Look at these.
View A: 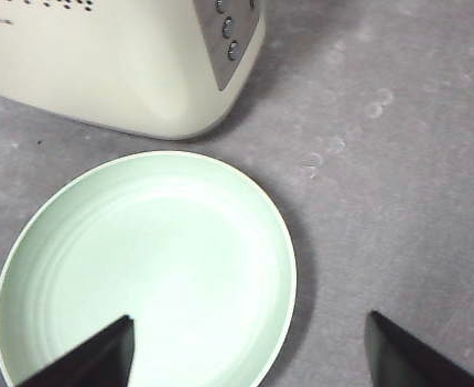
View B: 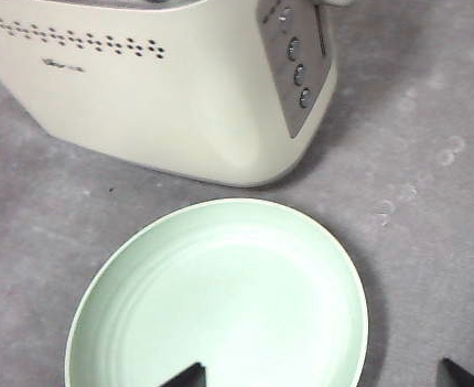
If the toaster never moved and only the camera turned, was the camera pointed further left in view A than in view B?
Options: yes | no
no

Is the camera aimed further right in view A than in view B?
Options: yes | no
yes

